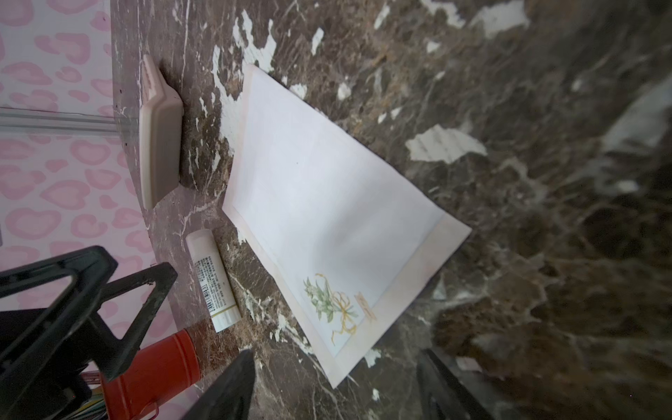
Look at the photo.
is the camera less than 10 centimetres away from the pink calculator at (160,135)
no
what is distance of the glue stick at (214,280) to the camera
Report lengths in centimeters. Just the number.
23.4
Which object, point (291,69) or point (336,20), has more distance to the camera?
point (291,69)
Depth of point (134,167) minus depth of point (357,398)? Report lengths in centimeters. Just the number.
36.6
Depth to point (385,369), please. Report lengths in centimeters. Just the number.
12.4
